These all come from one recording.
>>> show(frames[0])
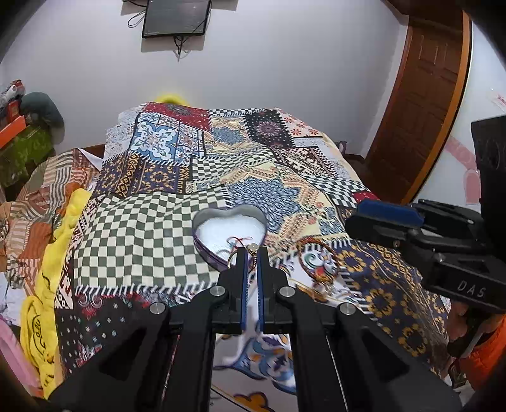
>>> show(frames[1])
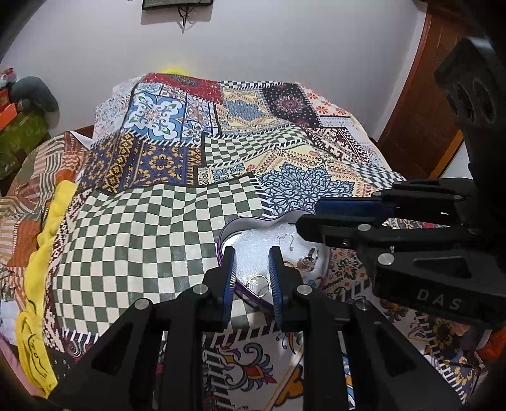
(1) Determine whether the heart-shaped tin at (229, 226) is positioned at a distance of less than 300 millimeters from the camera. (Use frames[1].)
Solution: Yes
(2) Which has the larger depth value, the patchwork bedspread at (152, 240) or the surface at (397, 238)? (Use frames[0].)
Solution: patchwork bedspread at (152, 240)
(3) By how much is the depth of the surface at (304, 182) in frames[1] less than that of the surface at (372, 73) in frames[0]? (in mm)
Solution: 1061
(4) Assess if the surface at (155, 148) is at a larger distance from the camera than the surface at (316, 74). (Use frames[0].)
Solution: No
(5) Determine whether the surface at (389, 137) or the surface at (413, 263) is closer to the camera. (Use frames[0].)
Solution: surface at (413, 263)
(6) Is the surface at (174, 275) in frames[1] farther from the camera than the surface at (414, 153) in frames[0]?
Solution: No
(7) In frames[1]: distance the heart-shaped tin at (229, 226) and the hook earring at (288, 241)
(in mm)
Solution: 57
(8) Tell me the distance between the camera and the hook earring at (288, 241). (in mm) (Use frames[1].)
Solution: 175
